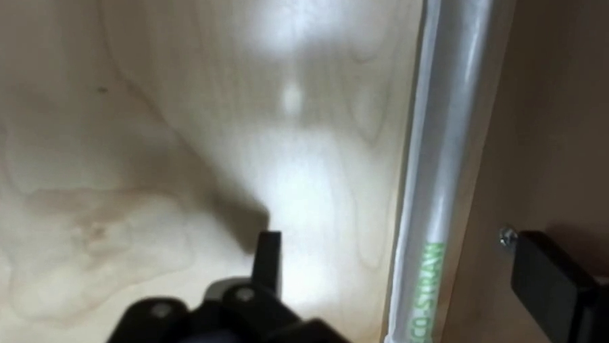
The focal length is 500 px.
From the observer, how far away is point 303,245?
0.17m

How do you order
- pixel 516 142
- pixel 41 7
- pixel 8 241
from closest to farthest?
1. pixel 41 7
2. pixel 8 241
3. pixel 516 142

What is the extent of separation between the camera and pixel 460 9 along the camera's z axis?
0.457ft

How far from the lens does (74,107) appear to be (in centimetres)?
12.2

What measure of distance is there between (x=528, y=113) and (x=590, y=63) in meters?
0.02

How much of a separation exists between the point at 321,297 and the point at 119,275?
0.07 meters

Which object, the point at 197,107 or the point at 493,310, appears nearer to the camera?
the point at 197,107

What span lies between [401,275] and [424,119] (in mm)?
60

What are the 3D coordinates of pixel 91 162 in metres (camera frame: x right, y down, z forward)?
(-0.056, -0.002, 0.129)

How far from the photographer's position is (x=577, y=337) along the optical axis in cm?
12.7

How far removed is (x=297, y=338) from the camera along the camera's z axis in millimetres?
92

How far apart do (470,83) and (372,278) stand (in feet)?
0.26

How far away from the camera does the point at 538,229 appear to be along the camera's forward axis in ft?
0.51

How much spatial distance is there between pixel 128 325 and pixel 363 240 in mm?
93

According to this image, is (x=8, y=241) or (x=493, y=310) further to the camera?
(x=493, y=310)

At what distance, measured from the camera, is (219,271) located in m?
0.16

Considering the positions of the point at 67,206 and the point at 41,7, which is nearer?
the point at 41,7

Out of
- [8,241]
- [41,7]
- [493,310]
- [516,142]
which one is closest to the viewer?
[41,7]

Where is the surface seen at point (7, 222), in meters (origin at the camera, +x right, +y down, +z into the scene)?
(-0.078, 0.013, 0.129)

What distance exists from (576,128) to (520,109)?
0.067 feet

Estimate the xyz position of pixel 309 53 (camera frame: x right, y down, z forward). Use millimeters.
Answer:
(1, -32, 136)

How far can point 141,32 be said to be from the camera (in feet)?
0.39

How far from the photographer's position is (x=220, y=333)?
0.11m
